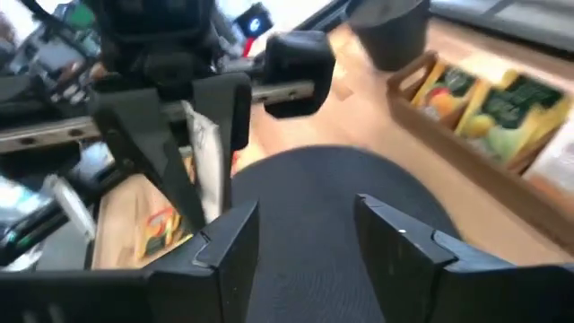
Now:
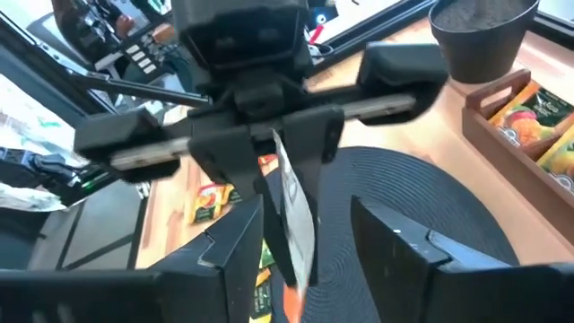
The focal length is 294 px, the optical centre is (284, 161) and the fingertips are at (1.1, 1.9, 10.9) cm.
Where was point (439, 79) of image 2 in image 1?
[328, 59]
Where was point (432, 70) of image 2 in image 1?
[321, 51]
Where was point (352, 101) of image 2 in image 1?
[260, 85]
